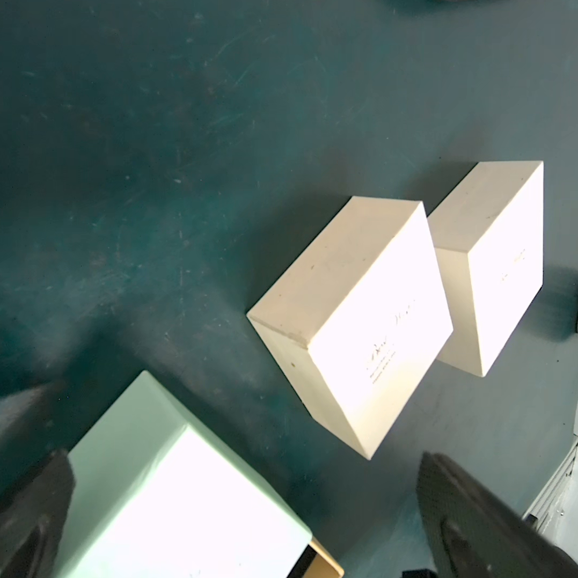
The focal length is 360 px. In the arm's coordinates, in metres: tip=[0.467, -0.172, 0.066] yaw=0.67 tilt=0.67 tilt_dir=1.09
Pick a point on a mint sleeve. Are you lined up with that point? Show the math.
Mint sleeve: at (182, 488)
Going straight down, the gripper lands at: (217, 442)
Gap right in the image ≈ -0.012 m
Gap up in the image ≈ -0.008 m
Image right, in the arm's axes = (cos(yaw), sin(yaw)) = (cos(0.67), sin(0.67)) = (0.784, 0.621)
Image up, in the arm's axes = (-sin(yaw), cos(yaw)) = (-0.621, 0.784)
Move = gap right · image right + gap up · image up = -0.012 · (0.784, 0.621) + (-0.008) · (-0.621, 0.784) = (-0.004, -0.014) m
Goal = tip + move = (0.467, -0.172) + (-0.004, -0.014) = (0.463, -0.186) m
Length of the move = √((-0.004)² + (-0.014)²) = 0.015 m
Lined up (within 0.02 m)? 0.015 < 0.02, so yes
